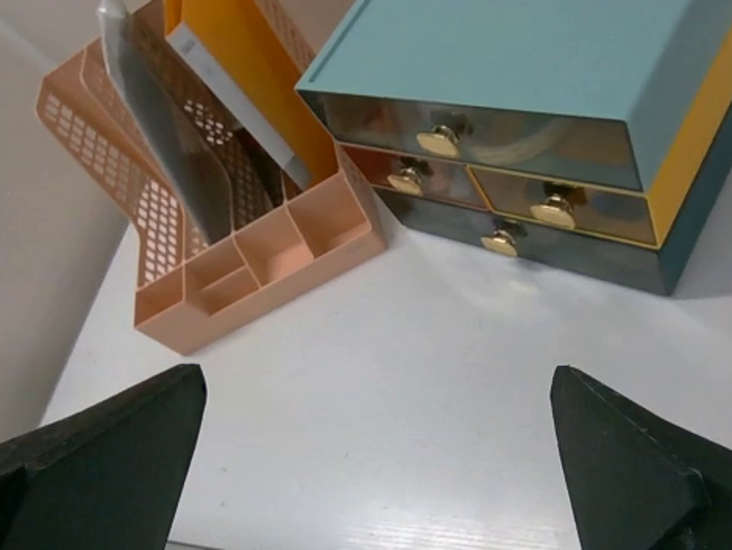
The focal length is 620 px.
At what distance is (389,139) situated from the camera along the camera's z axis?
0.57 meters

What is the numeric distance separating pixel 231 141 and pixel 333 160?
17.9cm

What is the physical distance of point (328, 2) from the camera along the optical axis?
33.90 inches

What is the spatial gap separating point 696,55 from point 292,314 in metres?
0.52

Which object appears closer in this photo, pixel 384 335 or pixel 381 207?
pixel 384 335

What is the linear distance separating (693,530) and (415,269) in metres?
0.64

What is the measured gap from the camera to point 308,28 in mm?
908

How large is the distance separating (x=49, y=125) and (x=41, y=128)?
0.27 meters

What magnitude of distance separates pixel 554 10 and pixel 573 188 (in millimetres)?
135

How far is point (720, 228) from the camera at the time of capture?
55.4 cm

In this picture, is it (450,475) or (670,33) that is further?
(450,475)

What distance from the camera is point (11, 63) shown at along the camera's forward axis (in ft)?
3.38

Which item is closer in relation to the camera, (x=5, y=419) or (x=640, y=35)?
(x=640, y=35)

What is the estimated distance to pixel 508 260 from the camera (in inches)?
25.77

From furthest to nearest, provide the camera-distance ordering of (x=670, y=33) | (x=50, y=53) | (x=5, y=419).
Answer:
(x=50, y=53), (x=5, y=419), (x=670, y=33)

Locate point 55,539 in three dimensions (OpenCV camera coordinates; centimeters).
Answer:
(-4.5, 3.8, 8.8)

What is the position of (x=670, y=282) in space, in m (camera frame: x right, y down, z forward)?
(0.271, 0.006, 0.529)

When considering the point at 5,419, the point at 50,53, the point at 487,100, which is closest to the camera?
the point at 487,100

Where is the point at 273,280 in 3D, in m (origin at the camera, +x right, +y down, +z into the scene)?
(-0.115, 0.008, 0.780)

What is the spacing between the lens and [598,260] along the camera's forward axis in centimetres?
55.3

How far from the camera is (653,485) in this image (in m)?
0.09

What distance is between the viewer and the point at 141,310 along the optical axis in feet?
2.60

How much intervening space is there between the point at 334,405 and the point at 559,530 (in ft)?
0.90
